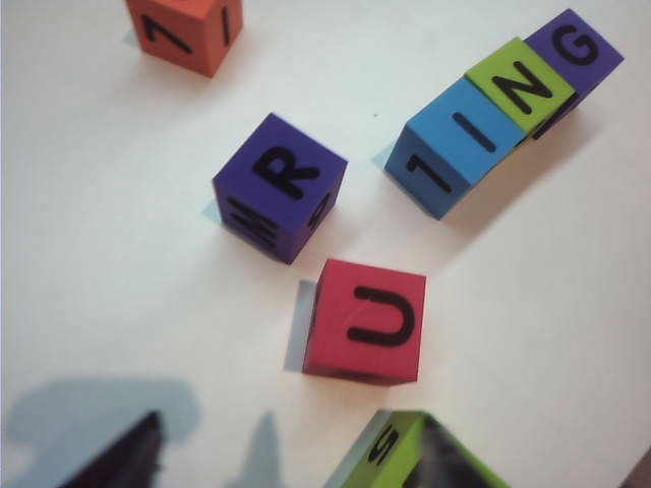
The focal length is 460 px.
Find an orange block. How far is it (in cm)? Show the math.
Position in the image: (186, 29)
Edges: (137, 38), (236, 38)
Span in pixels = 236 - 137 = 99 px
Real span ≈ 6.2 cm
Distance = focal length × real span / span in pixels = 460 × 6.2 / 99 = 28.8 cm
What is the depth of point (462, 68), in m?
0.341
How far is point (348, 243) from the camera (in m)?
0.283
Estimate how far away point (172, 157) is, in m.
0.286
